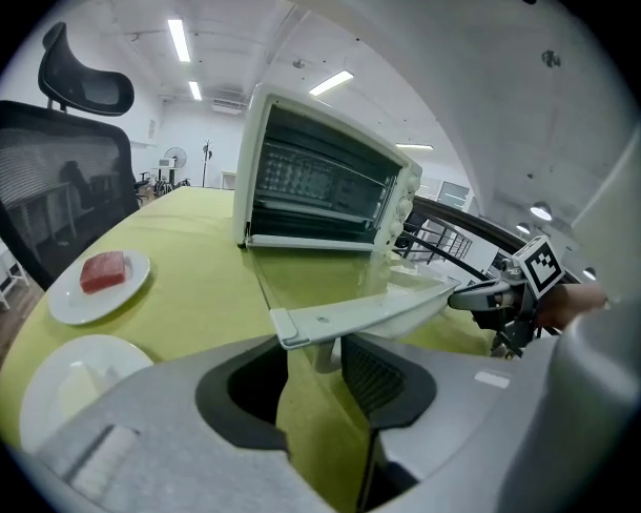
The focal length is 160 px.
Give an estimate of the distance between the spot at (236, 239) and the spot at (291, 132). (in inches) 8.2 inches
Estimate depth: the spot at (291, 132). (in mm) 230 millimeters
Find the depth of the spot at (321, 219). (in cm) 36.4 centimeters
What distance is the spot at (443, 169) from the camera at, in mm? 3840 millimeters
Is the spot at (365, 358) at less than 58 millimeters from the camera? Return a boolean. False
